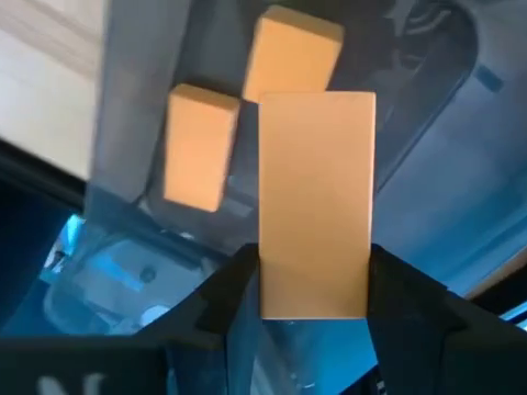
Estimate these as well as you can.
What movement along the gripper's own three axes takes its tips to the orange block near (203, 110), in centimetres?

left: 4.7 / up: 3.5 / forward: 7.9

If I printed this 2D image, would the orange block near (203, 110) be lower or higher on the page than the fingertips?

higher

